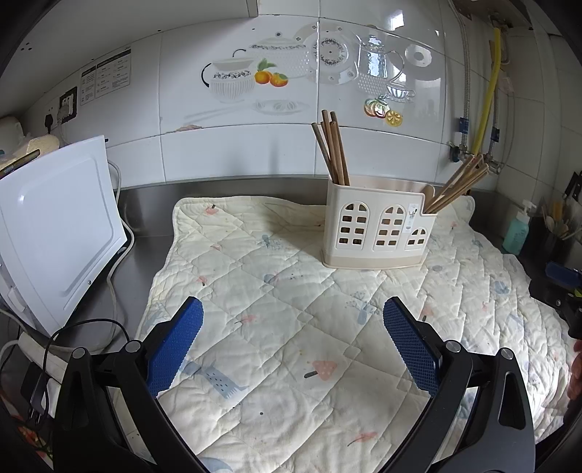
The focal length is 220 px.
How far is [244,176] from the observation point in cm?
44.9

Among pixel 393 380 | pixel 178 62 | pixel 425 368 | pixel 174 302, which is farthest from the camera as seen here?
pixel 178 62

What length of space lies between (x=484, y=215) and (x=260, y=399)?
796 millimetres

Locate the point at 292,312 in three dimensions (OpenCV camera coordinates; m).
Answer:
(-0.001, 0.102, 0.283)

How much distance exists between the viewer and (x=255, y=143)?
423mm

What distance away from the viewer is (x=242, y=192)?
1.455 feet

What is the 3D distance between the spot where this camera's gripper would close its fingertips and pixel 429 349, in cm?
8.4

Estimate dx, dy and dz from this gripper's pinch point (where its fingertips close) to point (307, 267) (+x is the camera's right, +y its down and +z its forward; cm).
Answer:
(2.4, 1.9, 23.8)

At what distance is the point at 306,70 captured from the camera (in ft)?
1.165

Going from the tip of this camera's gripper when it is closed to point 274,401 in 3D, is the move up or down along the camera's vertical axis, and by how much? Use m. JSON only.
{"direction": "down", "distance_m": 0.128}

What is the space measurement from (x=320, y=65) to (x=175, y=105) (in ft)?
0.993

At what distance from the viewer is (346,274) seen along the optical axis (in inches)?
13.92

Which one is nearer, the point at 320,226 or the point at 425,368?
the point at 425,368

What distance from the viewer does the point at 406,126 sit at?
42.7 cm

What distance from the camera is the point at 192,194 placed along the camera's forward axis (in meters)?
0.436

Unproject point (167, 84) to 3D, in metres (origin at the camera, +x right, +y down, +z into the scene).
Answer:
(-0.259, -0.309, 0.329)

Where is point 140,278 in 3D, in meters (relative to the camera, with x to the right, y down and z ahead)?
(-0.281, 0.080, 0.337)

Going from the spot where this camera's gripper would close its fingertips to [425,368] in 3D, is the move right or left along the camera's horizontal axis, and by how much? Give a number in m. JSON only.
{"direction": "right", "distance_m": 0.051}

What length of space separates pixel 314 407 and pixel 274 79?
512mm

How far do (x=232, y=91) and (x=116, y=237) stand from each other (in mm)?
381

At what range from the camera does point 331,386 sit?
0.190 m

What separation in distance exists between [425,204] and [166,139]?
51.8 centimetres

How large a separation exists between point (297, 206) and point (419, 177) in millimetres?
331

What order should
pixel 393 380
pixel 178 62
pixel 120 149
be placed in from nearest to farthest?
pixel 393 380
pixel 178 62
pixel 120 149

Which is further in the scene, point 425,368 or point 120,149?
point 120,149

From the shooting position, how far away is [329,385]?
192 millimetres

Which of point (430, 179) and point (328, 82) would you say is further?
point (430, 179)
